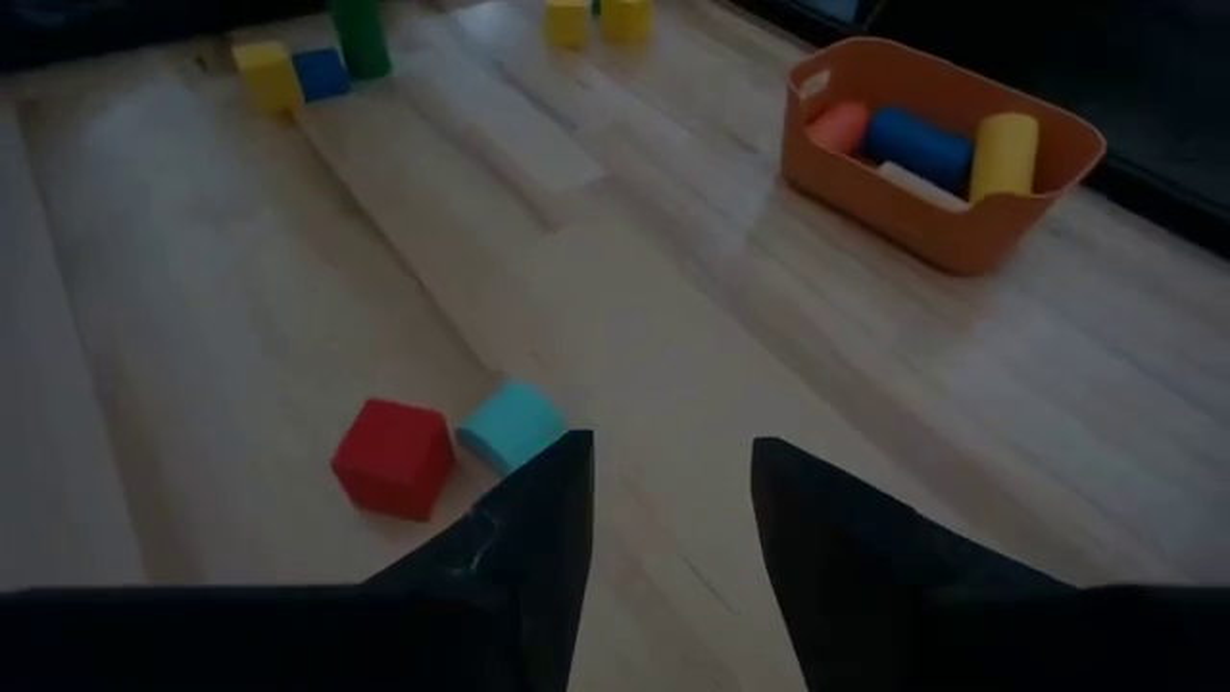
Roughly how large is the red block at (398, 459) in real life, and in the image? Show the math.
Real size ~ 4.0 cm
Opposite edges: (338, 446), (449, 471)
Size in pixels = sqrt((449 - 338)**2 + (471 - 446)**2) = 114 px
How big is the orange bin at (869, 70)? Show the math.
Real size ~ 14.1 cm
Opposite edges: (788, 100), (1045, 207)
Size in pixels = sqrt((1045 - 788)**2 + (207 - 100)**2) = 278 px
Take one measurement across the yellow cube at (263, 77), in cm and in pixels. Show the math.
Real size ~ 2.9 cm
Opposite edges: (247, 83), (292, 68)
Size in pixels = sqrt((292 - 247)**2 + (83 - 68)**2) = 47 px
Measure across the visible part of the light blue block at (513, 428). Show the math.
Real size ~ 3.3 cm
Opposite edges: (484, 458), (545, 397)
Size in pixels = sqrt((545 - 484)**2 + (458 - 397)**2) = 86 px
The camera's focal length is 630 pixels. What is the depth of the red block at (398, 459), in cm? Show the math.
Distance from the camera = focal length * real size / size in pixels = 630 * 4.0 / 114 = 22.1 cm
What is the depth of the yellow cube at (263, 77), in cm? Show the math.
Distance from the camera = focal length * real size / size in pixels = 630 * 2.9 / 47 = 38.9 cm
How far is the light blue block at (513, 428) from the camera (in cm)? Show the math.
Distance from the camera = focal length * real size / size in pixels = 630 * 3.3 / 86 = 24.2 cm
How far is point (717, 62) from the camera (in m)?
0.486
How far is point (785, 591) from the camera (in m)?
0.090
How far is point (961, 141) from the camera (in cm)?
36.4
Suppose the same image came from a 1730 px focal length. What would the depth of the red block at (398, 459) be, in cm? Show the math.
Distance from the camera = focal length * real size / size in pixels = 1730 * 4.0 / 114 = 60.7 cm
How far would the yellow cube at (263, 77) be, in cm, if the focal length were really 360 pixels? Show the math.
Distance from the camera = focal length * real size / size in pixels = 360 * 2.9 / 47 = 22.2 cm
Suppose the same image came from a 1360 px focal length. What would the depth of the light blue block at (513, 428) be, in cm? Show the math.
Distance from the camera = focal length * real size / size in pixels = 1360 * 3.3 / 86 = 52.2 cm
